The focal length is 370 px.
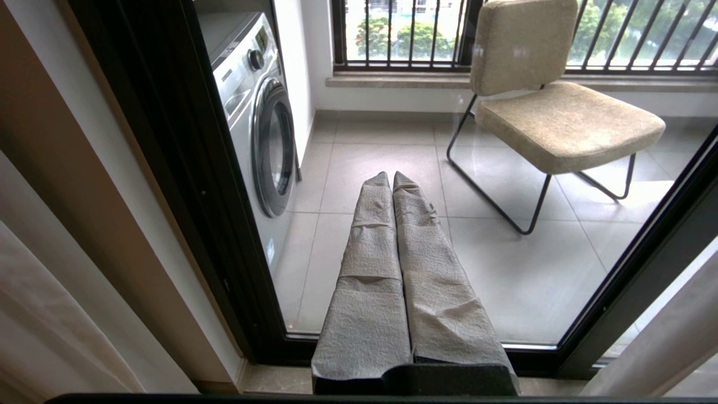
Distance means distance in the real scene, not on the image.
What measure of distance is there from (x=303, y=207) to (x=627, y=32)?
6.345 ft

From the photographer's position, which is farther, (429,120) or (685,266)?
(429,120)

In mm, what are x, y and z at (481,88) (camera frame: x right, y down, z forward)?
(519, -549, 1601)

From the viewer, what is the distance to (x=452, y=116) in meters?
2.17

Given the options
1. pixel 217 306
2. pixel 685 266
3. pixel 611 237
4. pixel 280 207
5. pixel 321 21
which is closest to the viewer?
pixel 685 266

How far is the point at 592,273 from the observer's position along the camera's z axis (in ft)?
4.66

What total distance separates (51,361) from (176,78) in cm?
52.5

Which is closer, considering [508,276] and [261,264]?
[261,264]

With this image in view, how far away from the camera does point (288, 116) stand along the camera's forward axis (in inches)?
53.03

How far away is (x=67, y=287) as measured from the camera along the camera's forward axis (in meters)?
0.58

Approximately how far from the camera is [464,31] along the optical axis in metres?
1.99

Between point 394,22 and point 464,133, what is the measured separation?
2.380ft

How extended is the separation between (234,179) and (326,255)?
819 mm

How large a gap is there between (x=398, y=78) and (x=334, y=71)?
1.213 ft

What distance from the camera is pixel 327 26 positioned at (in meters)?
1.87

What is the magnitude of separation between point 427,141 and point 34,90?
69.90 inches

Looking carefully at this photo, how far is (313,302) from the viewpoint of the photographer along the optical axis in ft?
4.40

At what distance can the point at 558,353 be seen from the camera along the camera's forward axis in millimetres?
1065

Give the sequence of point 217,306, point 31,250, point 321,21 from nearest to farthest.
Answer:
point 31,250
point 217,306
point 321,21

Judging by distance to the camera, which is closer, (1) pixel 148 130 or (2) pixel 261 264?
(1) pixel 148 130

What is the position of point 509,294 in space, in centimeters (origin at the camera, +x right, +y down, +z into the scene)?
(54.3, 30.1, 136.6)

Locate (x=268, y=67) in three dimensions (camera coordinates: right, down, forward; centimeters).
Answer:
(-30.3, -47.4, 117.2)

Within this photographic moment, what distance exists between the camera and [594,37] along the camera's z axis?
1940 millimetres
